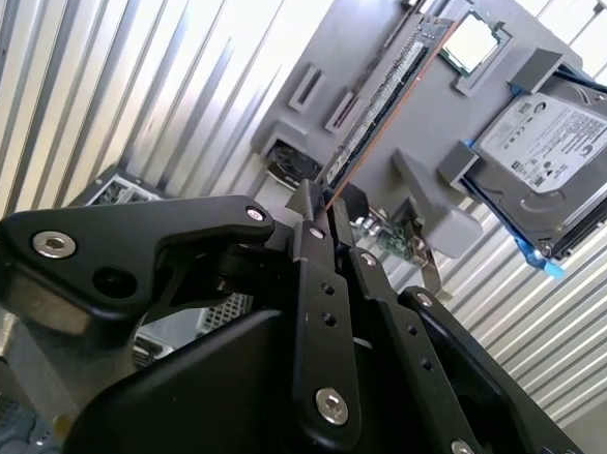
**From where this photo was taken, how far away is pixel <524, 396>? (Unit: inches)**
3.6

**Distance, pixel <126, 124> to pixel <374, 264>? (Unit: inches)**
12.5

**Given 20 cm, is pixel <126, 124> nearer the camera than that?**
No

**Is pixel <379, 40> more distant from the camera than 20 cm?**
Yes

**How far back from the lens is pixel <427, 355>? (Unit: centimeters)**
8.6

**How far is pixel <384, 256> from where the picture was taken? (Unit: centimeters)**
43.7

